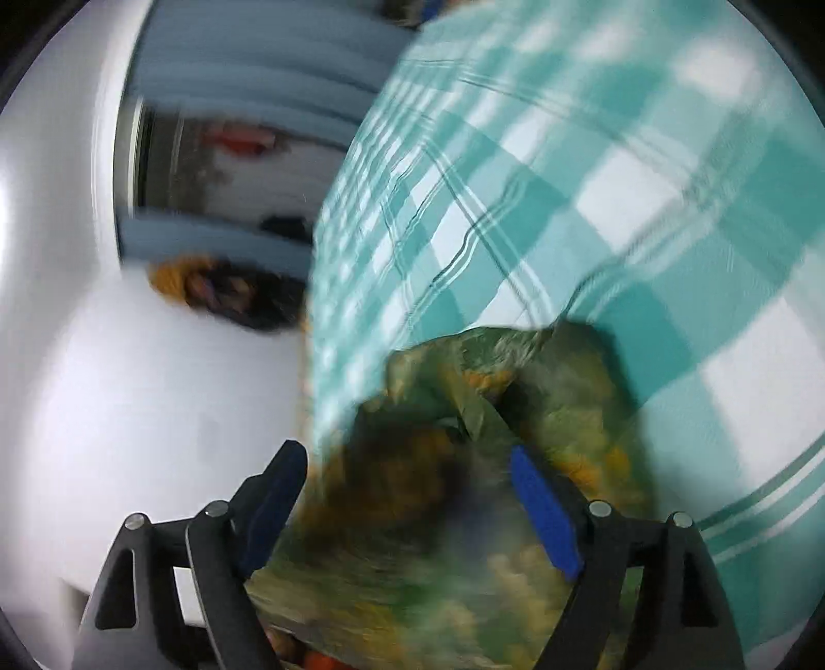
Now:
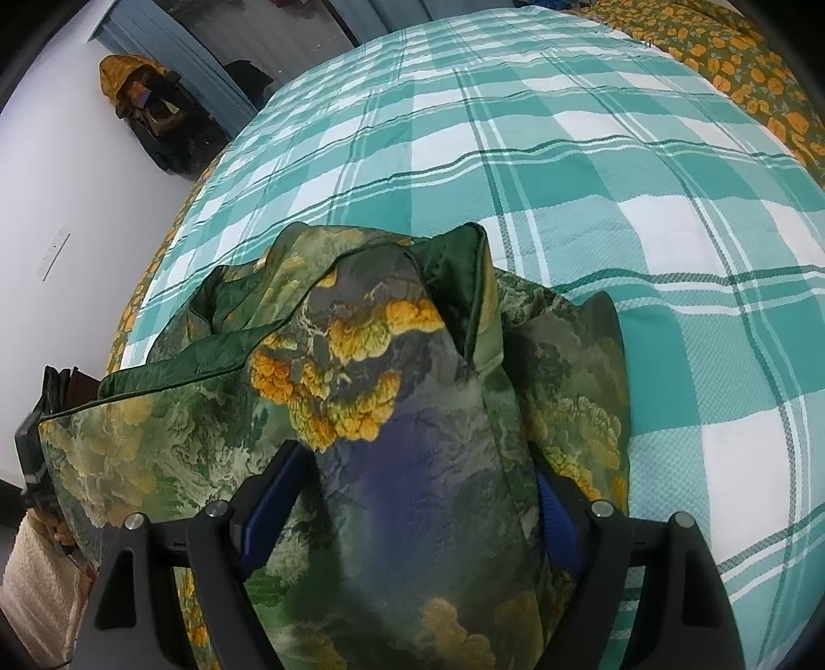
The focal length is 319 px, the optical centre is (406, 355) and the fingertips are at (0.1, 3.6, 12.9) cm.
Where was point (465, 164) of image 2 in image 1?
[469, 243]
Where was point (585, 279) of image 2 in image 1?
[573, 296]
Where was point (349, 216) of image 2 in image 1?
[424, 330]
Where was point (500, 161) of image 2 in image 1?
[488, 226]
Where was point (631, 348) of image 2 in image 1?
[620, 335]
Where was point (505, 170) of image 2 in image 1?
[494, 233]
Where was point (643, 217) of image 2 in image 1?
[597, 202]
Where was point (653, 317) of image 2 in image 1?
[629, 296]
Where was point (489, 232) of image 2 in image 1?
[503, 298]
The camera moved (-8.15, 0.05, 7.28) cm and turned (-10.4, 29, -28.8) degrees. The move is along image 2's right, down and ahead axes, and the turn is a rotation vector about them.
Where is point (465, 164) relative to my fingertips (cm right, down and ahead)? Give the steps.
Same point in image 1: (469, 243)
Lens distortion: noticeable, but triangulation still works here
Corrected for the turn = (469, 243) rotated by (10.4, -29, 28.8) degrees = (375, 184)
Shift in x = 375 - 465 = -90 px
Pixels from centre = 375 - 406 = -31 px
Depth = (focal length · move right - pixels from centre · move ahead) / shift = (319 · (-8.15) - (-31) · 7.28) / (-90) = (-2599.85 - (-225.68)) / (-90) = -2374.17 / (-90) = 26.4 cm
Right of the camera ≈ 5.6 cm
Down from the camera ≈ -18.5 cm
Offset = (right, down, depth) - fingertips = (5.6, -18.5, 26.4) - (0.1, 3.6, 12.9) = (5.5, -22.1, 13.5) cm
Would closing now pinch that exact spot? no
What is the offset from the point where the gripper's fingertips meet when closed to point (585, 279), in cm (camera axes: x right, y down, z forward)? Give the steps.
Same point in image 1: (573, 296)
Lens distortion: noticeable, but triangulation still works here
Corrected for the turn = (573, 296) rotated by (10.4, -29, 28.8) degrees = (426, 289)
Shift in x = 426 - 585 = -159 px
Pixels from centre = 426 - 406 = 20 px
Depth = (focal length · move right - pixels from centre · move ahead) / shift = (319 · (-8.15) - 20 · 7.28) / (-159) = (-2599.85 - 145.6) / (-159) = -2745.45 / (-159) = 17.3 cm
Right of the camera ≈ 11.2 cm
Down from the camera ≈ -4.8 cm
Offset = (right, down, depth) - fingertips = (11.2, -4.8, 17.3) - (0.1, 3.6, 12.9) = (11.1, -8.4, 4.4) cm
Would closing now pinch that exact spot? no
